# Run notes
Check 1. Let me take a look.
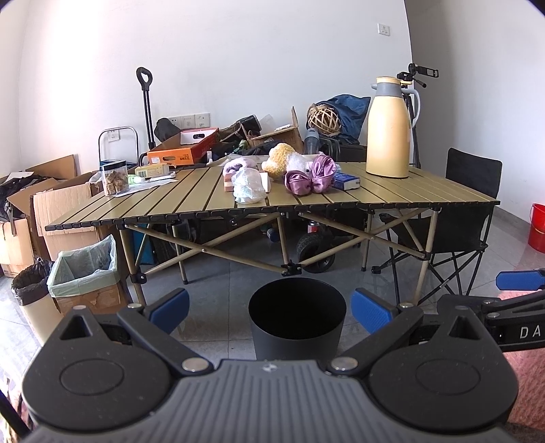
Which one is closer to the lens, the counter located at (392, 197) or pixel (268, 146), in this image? counter located at (392, 197)
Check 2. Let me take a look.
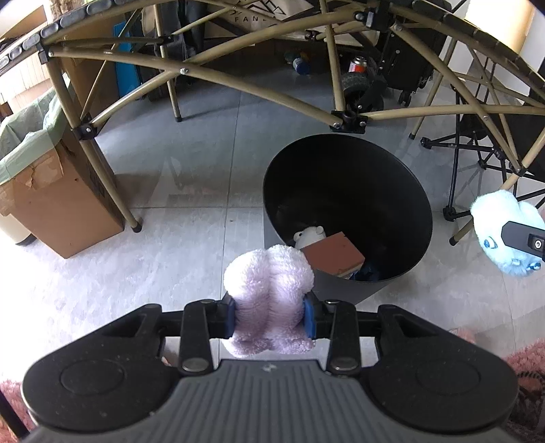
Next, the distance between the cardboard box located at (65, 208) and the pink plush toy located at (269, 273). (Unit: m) 0.51
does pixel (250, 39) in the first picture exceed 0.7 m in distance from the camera Yes
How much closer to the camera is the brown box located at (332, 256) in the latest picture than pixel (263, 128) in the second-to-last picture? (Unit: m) 0.92
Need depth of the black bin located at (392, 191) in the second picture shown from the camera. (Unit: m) 0.35
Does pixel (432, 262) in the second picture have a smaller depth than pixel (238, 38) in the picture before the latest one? Yes
